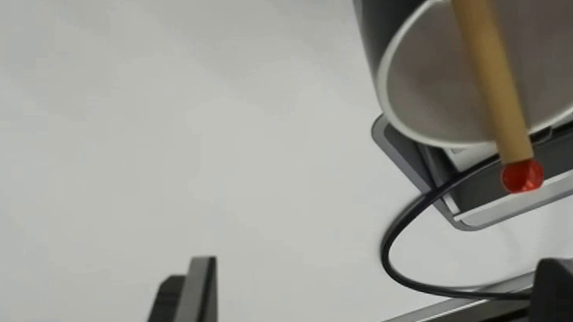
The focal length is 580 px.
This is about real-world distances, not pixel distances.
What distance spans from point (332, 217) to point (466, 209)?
0.313 feet

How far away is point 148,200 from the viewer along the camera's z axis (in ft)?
1.326

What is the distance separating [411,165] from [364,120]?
2.01 inches

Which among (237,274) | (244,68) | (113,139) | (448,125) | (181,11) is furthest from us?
(237,274)

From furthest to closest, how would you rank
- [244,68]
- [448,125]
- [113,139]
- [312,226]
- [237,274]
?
1. [237,274]
2. [312,226]
3. [113,139]
4. [244,68]
5. [448,125]

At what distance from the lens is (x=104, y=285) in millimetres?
489

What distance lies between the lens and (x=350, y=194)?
1.363 feet

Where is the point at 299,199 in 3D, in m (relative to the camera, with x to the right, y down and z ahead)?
(0.009, 0.028, 0.415)

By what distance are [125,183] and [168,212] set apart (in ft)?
0.141

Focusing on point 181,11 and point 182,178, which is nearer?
point 181,11

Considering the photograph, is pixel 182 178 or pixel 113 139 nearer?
pixel 113 139

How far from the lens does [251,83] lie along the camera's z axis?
0.328m

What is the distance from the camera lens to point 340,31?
30.5 cm

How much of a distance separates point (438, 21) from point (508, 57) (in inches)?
1.32

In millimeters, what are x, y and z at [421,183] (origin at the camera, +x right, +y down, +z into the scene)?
(92, 16, 400)

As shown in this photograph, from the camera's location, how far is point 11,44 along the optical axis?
0.965ft

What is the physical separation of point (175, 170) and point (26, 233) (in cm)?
13.6

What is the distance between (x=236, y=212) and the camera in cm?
42.1

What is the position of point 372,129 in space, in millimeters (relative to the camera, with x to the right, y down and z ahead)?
(53, -19, 364)

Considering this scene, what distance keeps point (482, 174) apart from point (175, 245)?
0.232 m

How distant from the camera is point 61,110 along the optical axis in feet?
1.089

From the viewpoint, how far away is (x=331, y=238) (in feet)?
1.501

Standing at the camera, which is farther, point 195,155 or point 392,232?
point 392,232
